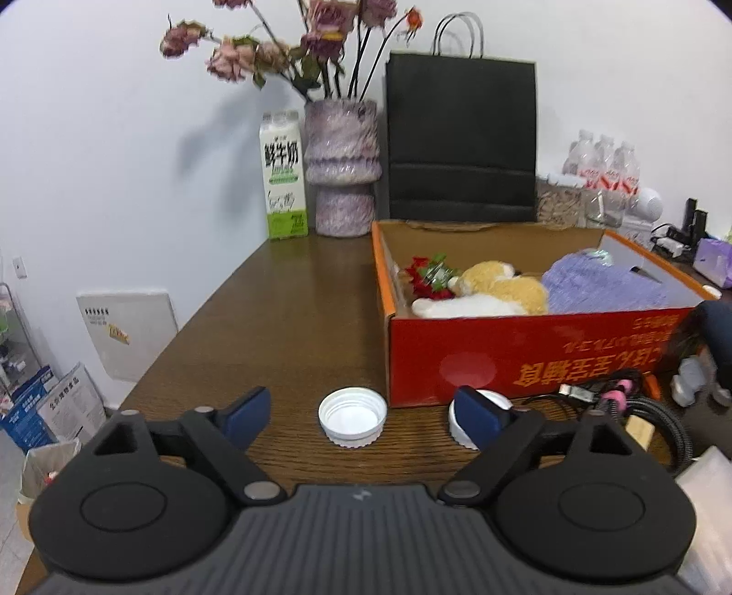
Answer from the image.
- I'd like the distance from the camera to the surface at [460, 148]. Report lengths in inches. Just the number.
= 20.2
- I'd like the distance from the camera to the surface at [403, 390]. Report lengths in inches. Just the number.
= 8.5
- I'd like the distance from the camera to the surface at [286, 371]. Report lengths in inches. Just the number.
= 10.6
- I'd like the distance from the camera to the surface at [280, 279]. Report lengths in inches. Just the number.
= 17.3
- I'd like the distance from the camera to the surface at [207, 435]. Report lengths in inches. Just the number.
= 3.1
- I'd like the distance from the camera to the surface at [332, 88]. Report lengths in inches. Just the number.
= 18.7
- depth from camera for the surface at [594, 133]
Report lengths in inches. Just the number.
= 21.6
